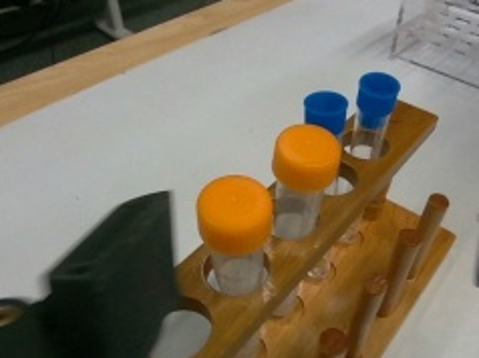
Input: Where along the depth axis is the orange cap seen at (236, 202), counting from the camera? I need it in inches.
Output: 4.6
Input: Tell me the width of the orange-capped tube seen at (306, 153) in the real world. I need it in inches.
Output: 0.7
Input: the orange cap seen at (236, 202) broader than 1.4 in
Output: no
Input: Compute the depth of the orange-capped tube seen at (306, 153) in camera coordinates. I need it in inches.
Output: 5.3
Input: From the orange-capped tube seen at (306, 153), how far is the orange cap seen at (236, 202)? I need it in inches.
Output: 1.2
